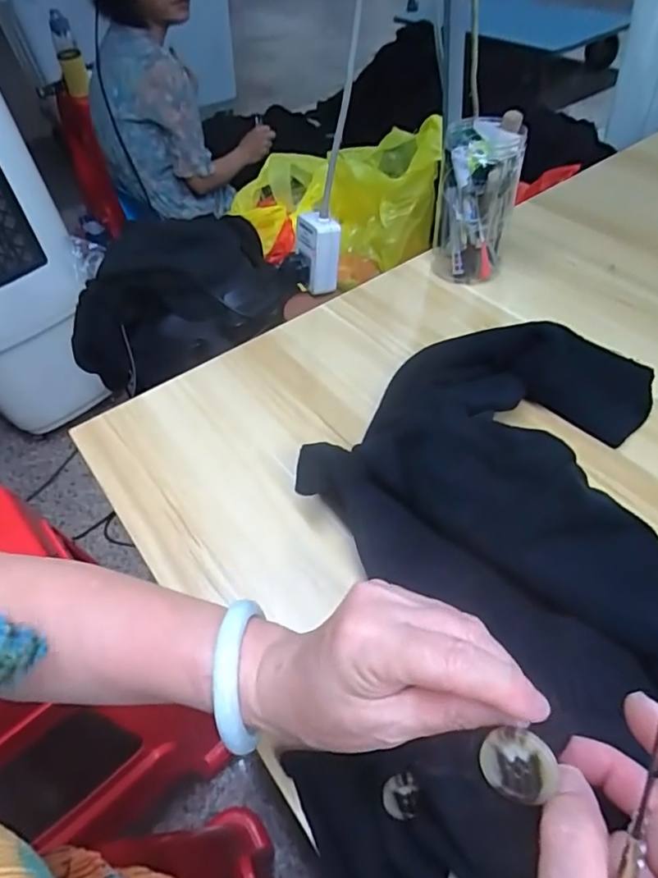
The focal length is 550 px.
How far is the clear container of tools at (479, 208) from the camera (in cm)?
60.8
